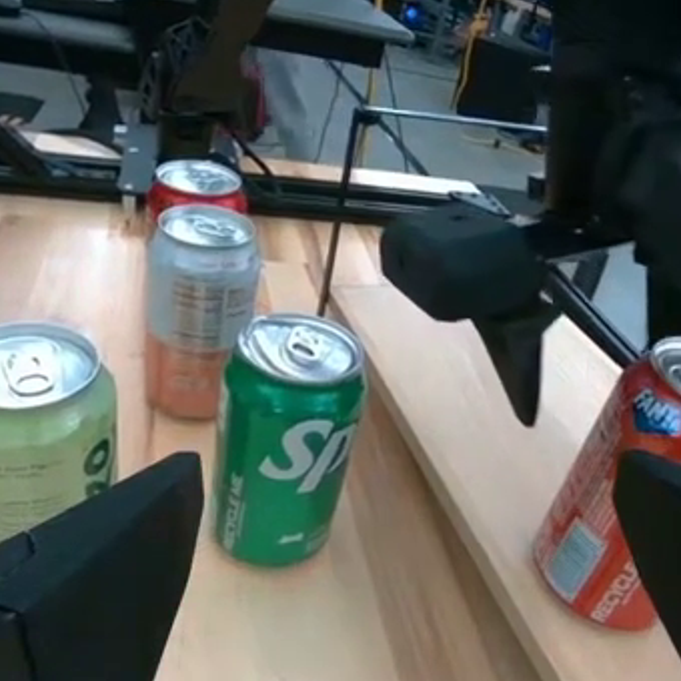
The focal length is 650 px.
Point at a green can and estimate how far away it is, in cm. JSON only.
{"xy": [291, 407], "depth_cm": 27.5}
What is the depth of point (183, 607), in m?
0.310
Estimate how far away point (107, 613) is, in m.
0.074
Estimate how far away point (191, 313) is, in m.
0.371
